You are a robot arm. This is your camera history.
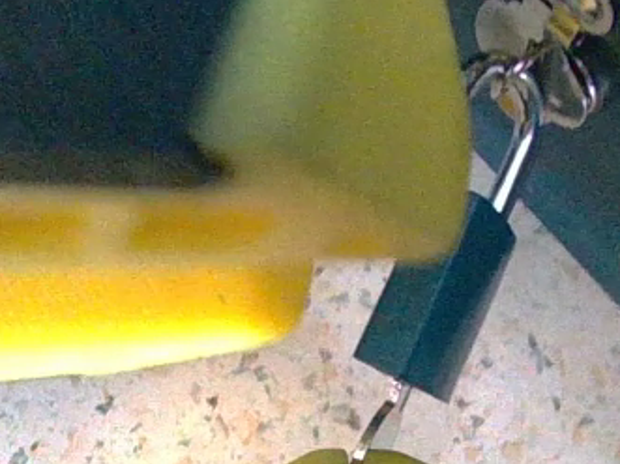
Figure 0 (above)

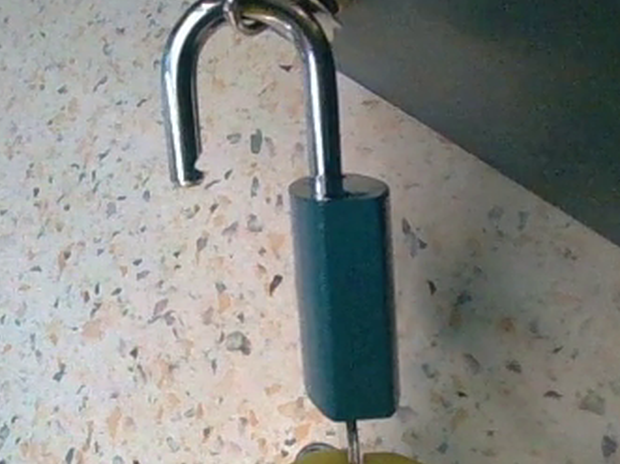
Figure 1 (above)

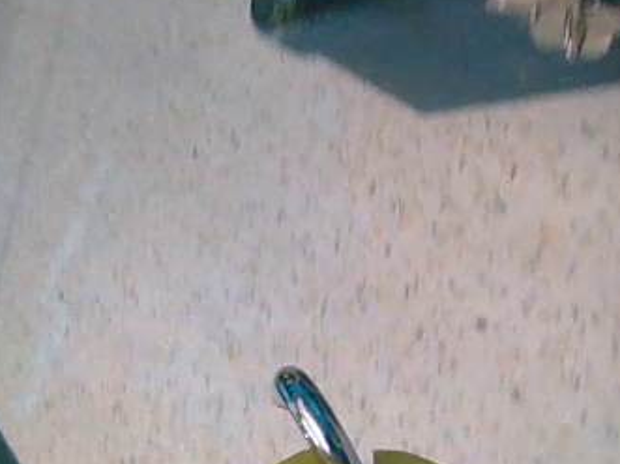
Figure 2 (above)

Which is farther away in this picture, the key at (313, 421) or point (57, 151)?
Point (57, 151).
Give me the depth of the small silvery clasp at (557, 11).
Approx. 16.6 cm.
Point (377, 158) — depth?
Approx. 26.8 cm.
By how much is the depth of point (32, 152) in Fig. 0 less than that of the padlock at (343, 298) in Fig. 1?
4.9 cm.
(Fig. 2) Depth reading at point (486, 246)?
Approx. 22.9 cm.
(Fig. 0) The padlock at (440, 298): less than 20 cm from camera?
Yes.
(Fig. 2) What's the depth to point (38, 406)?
Approx. 40.1 cm.
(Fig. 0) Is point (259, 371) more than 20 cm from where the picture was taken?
No.
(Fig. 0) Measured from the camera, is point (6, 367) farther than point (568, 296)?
No.
